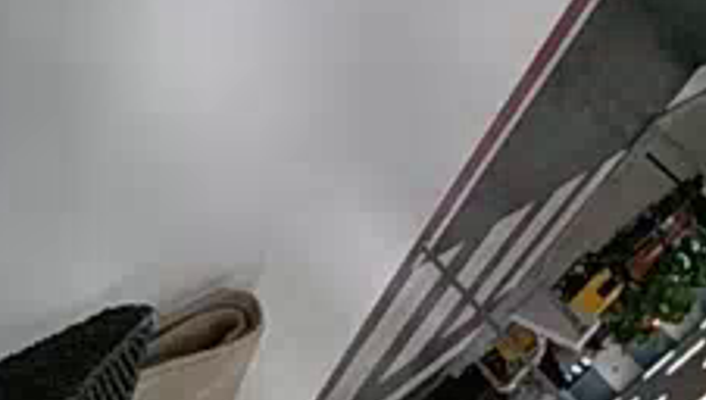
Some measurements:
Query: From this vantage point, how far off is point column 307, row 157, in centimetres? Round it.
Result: about 47 cm
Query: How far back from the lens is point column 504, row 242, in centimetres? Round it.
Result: about 539 cm
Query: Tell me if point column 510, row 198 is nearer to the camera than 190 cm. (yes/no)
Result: no
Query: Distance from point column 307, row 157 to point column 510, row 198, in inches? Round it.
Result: about 166 in
